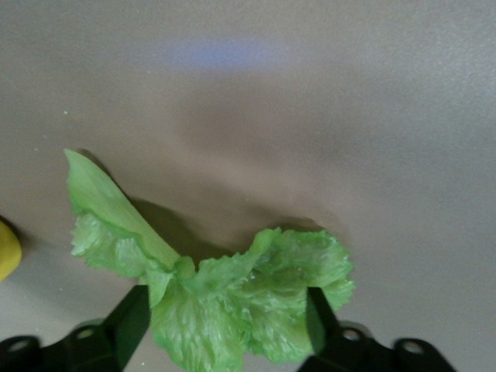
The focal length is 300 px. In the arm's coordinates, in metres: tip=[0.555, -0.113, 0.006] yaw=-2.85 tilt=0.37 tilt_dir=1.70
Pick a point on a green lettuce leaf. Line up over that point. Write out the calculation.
Green lettuce leaf: at (228, 309)
Going straight down, the gripper lands at: (230, 294)
Error right in the picture ≈ -0.002 m
Error up in the picture ≈ -0.012 m
Picture right, in the arm's axes = (cos(yaw), sin(yaw)) = (cos(-2.85), sin(-2.85)) = (-0.958, -0.287)
Picture up, in the arm's axes = (-sin(yaw), cos(yaw)) = (0.287, -0.958)
Move = error right × picture right + error up × picture up = -0.002 × (-0.958, -0.287) + (-0.012) × (0.287, -0.958) = (-0.002, 0.012) m
New position = tip + move = (0.555, -0.113) + (-0.002, 0.012) = (0.553, -0.101) m
Distance to move = √((-0.002)² + 0.012²) = 0.012 m
Already lined up (within 0.02 m)? 0.012 < 0.02, so yes
